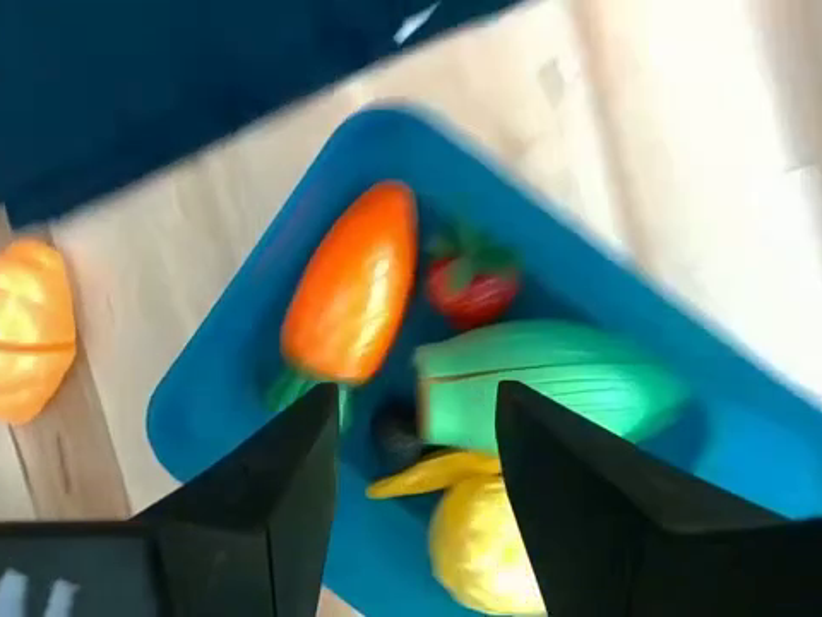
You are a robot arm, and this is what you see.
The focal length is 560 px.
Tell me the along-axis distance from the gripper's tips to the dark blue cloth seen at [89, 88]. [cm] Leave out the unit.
13.1
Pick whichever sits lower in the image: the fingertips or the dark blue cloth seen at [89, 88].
the fingertips
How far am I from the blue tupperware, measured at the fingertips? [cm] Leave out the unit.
15.8
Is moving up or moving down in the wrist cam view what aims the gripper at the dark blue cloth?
up
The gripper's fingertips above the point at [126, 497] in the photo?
yes
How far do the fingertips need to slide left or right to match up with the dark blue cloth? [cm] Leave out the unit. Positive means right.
-11.9
